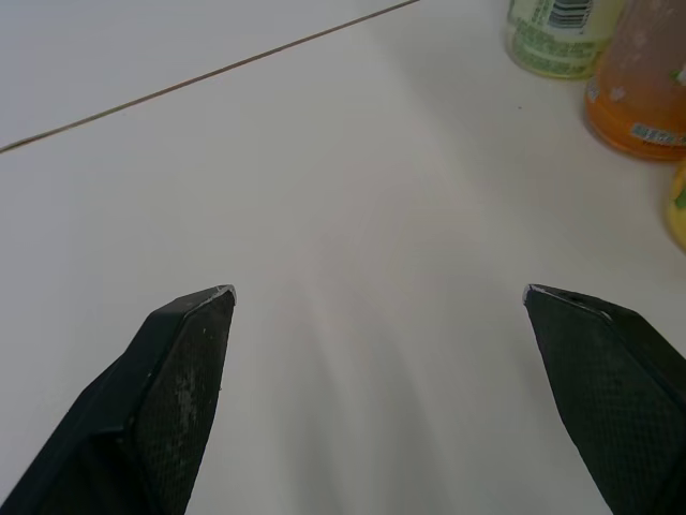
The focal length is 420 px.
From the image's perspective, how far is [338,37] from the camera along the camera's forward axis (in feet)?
0.798

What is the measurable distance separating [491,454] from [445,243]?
76 millimetres

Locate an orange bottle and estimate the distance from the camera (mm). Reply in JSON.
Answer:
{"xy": [643, 87], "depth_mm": 162}

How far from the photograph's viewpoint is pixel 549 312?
0.090 metres

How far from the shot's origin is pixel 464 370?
0.140 m

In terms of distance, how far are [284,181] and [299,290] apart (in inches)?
2.18

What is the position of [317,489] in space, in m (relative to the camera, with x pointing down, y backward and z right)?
(0.073, -0.131, -0.009)

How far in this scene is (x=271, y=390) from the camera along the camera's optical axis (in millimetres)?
146

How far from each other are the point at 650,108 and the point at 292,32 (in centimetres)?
19.1

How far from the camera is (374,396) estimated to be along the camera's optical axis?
142 millimetres

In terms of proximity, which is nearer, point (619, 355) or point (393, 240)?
point (619, 355)

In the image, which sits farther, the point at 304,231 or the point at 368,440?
the point at 304,231

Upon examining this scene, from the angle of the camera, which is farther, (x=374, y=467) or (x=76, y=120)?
(x=76, y=120)

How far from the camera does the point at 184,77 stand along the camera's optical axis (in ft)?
0.796

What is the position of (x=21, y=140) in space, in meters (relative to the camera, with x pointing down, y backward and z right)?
(-0.066, -0.234, -0.183)

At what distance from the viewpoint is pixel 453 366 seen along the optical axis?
0.142 m

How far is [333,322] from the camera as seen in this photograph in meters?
0.156

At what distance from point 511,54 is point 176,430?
23.0cm
